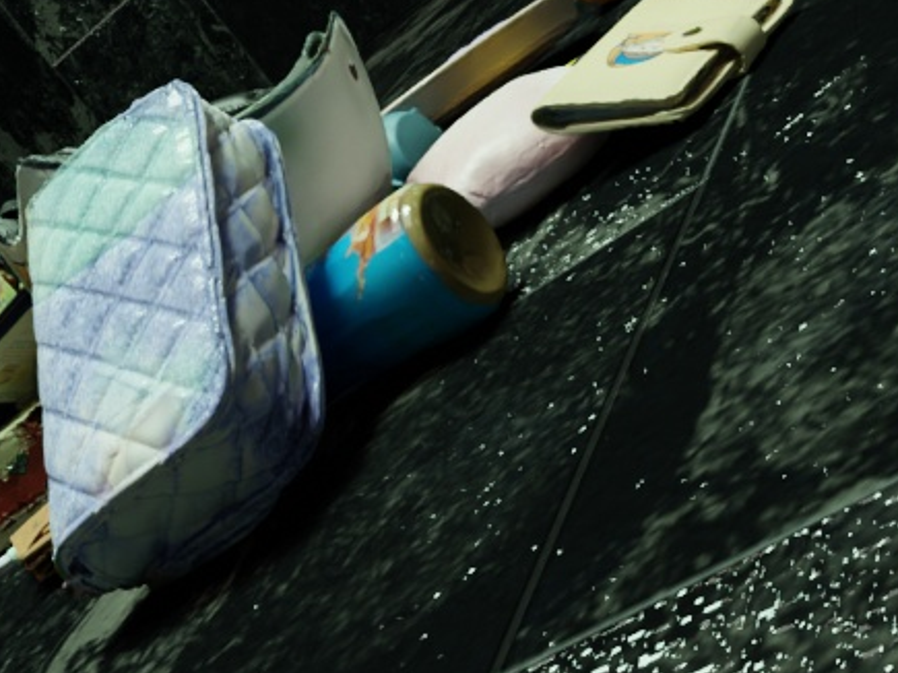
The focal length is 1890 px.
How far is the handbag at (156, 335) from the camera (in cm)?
79.3
